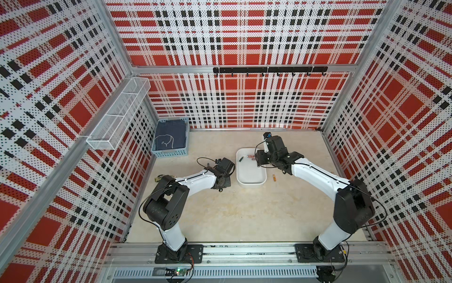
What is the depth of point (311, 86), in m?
1.026
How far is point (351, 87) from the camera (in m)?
0.977
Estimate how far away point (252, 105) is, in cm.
113.9
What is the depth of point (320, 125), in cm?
124.9
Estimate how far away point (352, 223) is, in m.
0.450
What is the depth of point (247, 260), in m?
0.743
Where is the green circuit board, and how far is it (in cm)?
(170, 272), 73.3 cm
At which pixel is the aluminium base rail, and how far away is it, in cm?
(223, 263), 74.3 cm
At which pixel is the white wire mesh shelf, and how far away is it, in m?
(107, 135), 0.694 m
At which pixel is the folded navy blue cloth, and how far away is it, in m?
(170, 134), 1.098 m
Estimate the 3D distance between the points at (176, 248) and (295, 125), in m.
1.062
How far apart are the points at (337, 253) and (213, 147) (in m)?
0.850
